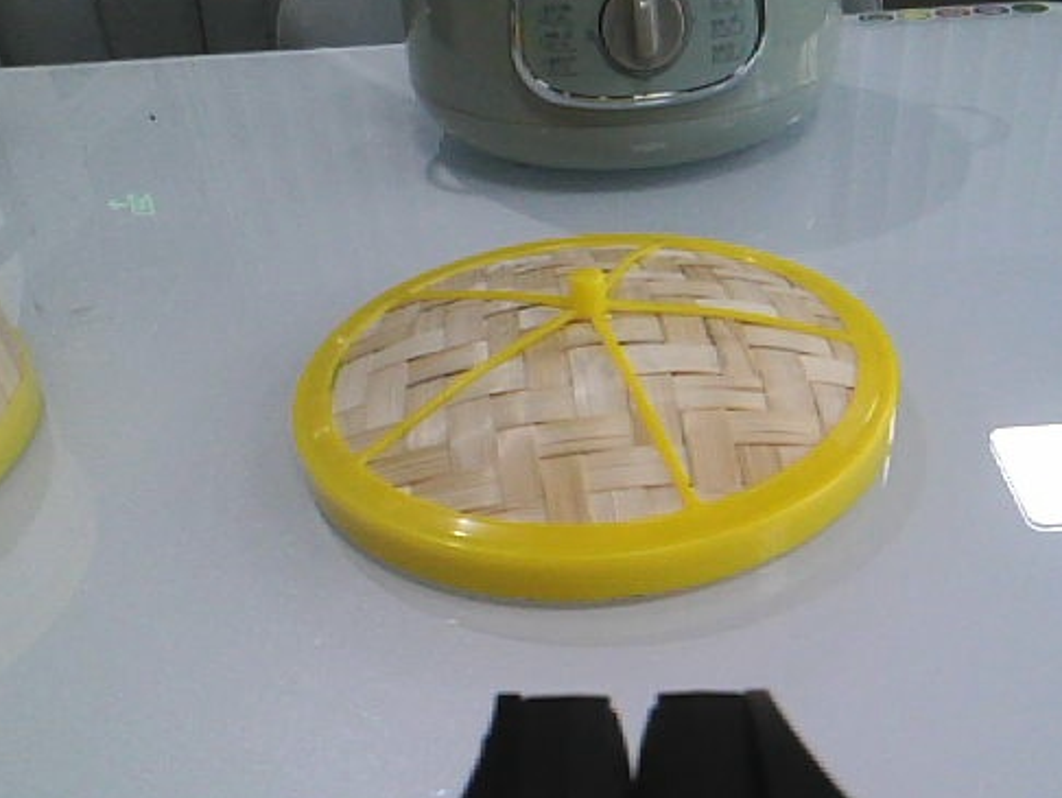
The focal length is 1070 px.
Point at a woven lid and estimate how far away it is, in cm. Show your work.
Position in the image: (593, 416)
Opposite edges: (296, 417), (890, 417)
Span in pixels = 890 - 296 = 594 px
True span: about 20.8 cm
Depth = focal length * true span / span in pixels = 1070 * 20.8 / 594 = 37.5 cm
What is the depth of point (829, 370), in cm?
38.0
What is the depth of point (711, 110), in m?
0.538
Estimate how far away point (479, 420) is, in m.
0.359
